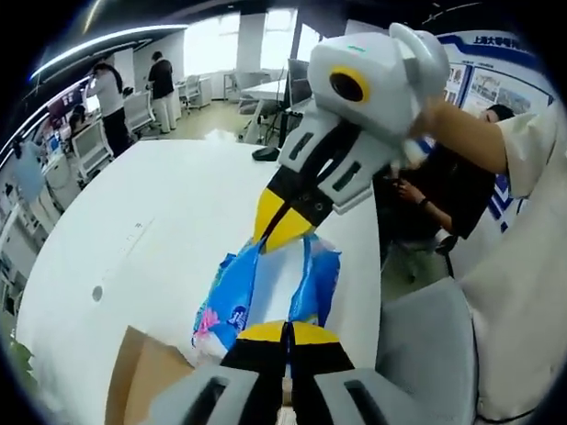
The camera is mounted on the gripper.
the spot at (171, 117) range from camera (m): 2.6
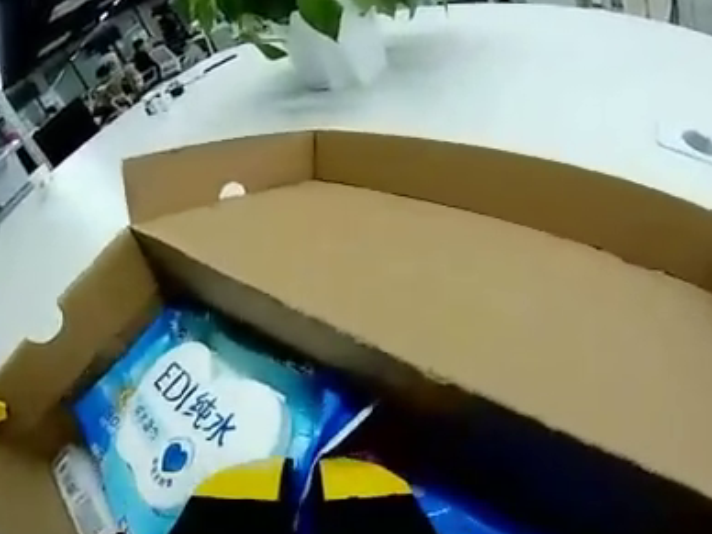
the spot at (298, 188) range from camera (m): 0.3
